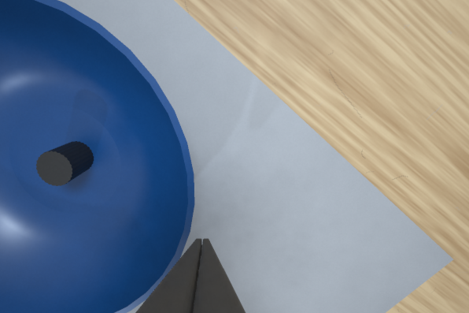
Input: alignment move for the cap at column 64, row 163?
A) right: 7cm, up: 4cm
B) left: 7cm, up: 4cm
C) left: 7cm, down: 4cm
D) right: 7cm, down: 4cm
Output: B)
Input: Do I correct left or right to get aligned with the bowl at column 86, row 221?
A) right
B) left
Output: B)
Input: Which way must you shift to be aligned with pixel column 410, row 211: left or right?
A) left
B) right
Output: B)
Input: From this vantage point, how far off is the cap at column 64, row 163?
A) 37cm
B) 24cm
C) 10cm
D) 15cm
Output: D)
